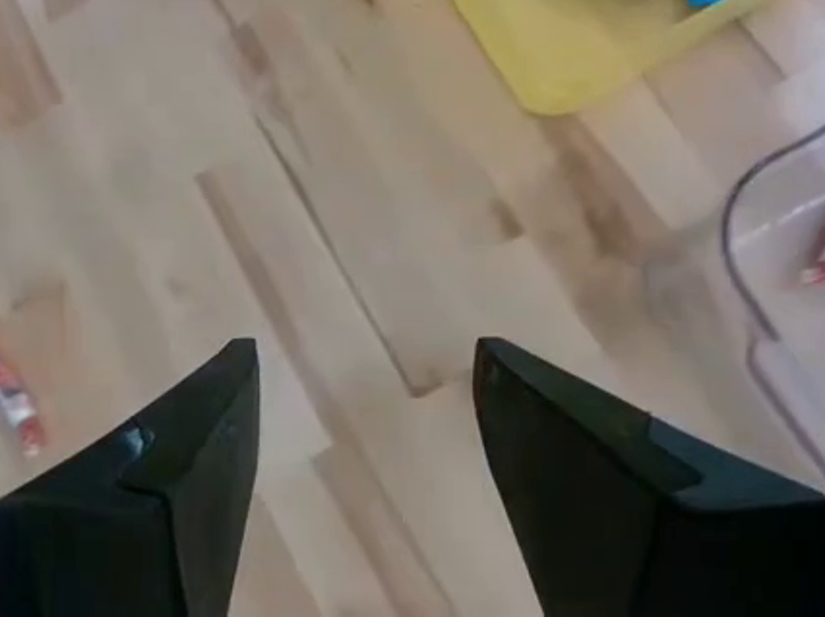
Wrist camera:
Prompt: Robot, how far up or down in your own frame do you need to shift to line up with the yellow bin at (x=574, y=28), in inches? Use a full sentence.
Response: In the end effector's frame, the yellow bin's up/down displacement from the approach line is 2.2 inches up.

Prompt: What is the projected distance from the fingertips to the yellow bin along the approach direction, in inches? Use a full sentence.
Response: The along-axis distance from the fingertips to the yellow bin works out to 9.5 inches.

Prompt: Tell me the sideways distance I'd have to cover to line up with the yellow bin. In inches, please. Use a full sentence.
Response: The lateral shift required before the jaws line up with the yellow bin is 4.5 inches right.

